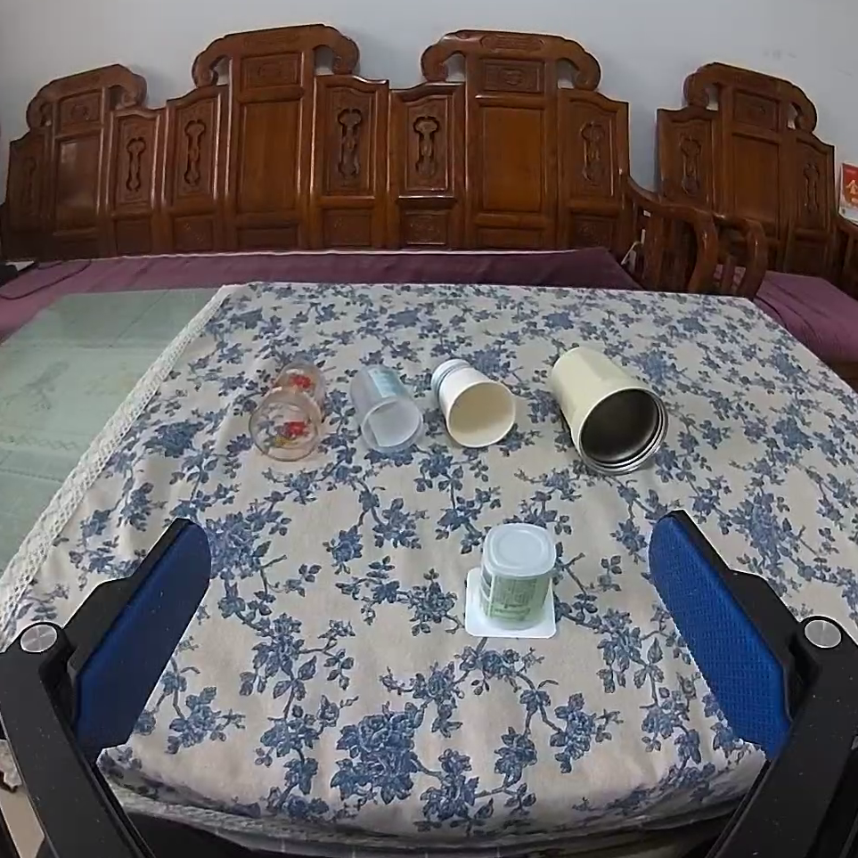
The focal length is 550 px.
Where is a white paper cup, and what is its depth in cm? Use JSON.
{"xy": [475, 403], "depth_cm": 52.1}
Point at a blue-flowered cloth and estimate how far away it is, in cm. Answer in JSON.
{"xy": [432, 695], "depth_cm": 29.9}
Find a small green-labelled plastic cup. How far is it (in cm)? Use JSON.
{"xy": [511, 582], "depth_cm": 32.0}
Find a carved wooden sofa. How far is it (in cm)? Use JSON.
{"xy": [396, 161], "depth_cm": 149.3}
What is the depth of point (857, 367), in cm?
103.7
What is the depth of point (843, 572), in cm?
35.7
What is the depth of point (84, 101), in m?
1.42
